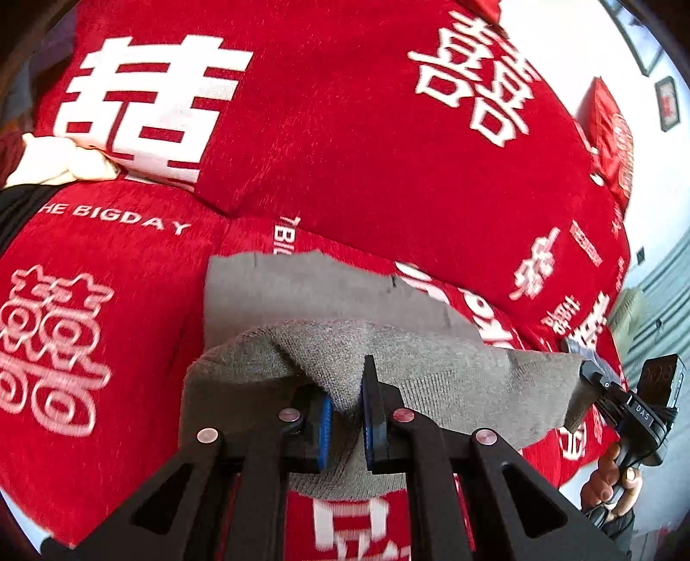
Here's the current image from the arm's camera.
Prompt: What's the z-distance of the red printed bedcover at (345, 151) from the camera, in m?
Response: 0.339 m, roughly.

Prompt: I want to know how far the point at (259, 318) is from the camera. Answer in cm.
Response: The point at (259, 318) sits about 27.5 cm away.

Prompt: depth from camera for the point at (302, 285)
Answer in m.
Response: The camera is 0.341 m from the point at (302, 285).

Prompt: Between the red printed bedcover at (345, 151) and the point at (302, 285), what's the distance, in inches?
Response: 7.8 in or so.

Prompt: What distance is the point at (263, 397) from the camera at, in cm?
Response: Roughly 11.3 cm.

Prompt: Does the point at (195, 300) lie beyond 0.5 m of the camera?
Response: No

